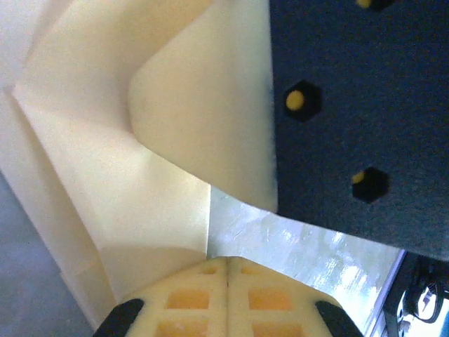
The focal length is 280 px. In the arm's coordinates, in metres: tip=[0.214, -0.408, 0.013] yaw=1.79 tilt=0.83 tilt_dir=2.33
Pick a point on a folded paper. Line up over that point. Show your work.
Folded paper: pixel (105, 175)
Where the gripper would land: (225, 253)
Error right in the picture: about -0.040 m
Error up in the picture: about 0.031 m
Picture right, in the arm's axes = (cos(yaw), sin(yaw)) = (cos(1.79), sin(1.79)) = (-0.217, 0.976)
Picture up, in the arm's axes = (-sin(yaw), cos(yaw)) = (-0.976, -0.217)
Move = error right * picture right + error up * picture up = -0.040 * (-0.217, 0.976) + 0.031 * (-0.976, -0.217) = (-0.022, -0.046) m
Target = tip + move = (0.214, -0.408) + (-0.022, -0.046) = (0.192, -0.454) m
Length of the move = sqrt((-0.022)^2 + (-0.046)^2) = 0.051 m
Lined up before the move (within 0.02 m)? 0.051 >= 0.02, so no
